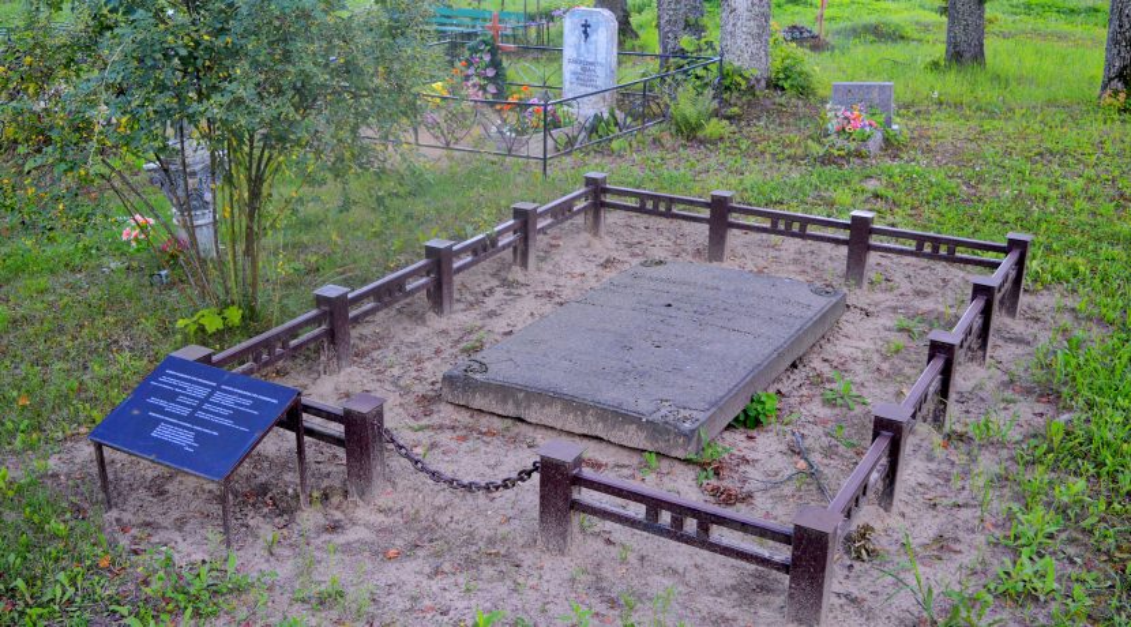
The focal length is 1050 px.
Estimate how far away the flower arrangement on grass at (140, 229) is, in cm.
808.6
